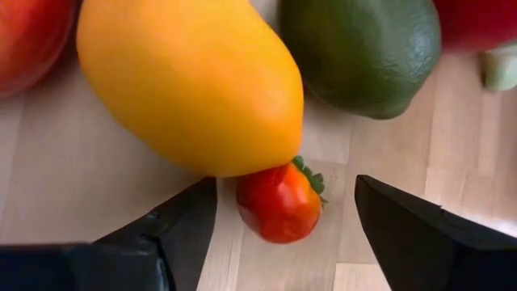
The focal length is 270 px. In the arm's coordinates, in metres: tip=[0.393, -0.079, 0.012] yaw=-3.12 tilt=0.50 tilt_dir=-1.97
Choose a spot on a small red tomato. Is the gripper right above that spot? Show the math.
Small red tomato: pixel (279, 191)
Where the gripper would land: (283, 191)
Gap right in the picture ≈ -0.007 m
Gap up in the picture ≈ 0.001 m
Picture right, in the arm's axes = (cos(yaw), sin(yaw)) = (cos(-3.12), sin(-3.12)) = (-1.000, -0.022)
Picture up, in the arm's axes = (-sin(yaw), cos(yaw)) = (0.022, -1.000)
Move = gap right · picture right + gap up · picture up = -0.007 · (-1.000, -0.022) + 0.001 · (0.022, -1.000) = (0.007, -0.001) m
New position = tip + move = (0.393, -0.079) + (0.007, -0.001) = (0.400, -0.080) m
Distance to move = √(0.007² + (-0.001)²) = 0.007 m
Lined up (within 0.02 m)? 0.007 < 0.02, so yes
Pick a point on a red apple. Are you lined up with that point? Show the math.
Red apple: pixel (36, 20)
Where the gripper would land: (283, 191)
Gap right in the picture ≈ -0.079 m
Gap up in the picture ≈ 0.049 m
Picture right, in the arm's axes = (cos(yaw), sin(yaw)) = (cos(-3.12), sin(-3.12)) = (-1.000, -0.022)
Picture up, in the arm's axes = (-sin(yaw), cos(yaw)) = (0.022, -1.000)
Move = gap right · picture right + gap up · picture up = -0.079 · (-1.000, -0.022) + 0.049 · (0.022, -1.000) = (0.080, -0.047) m
New position = tip + move = (0.393, -0.079) + (0.080, -0.047) = (0.473, -0.126) m
Distance to move = √(0.080² + (-0.047)²) = 0.093 m
Lined up (within 0.02 m)? 0.093 ≥ 0.02, so no
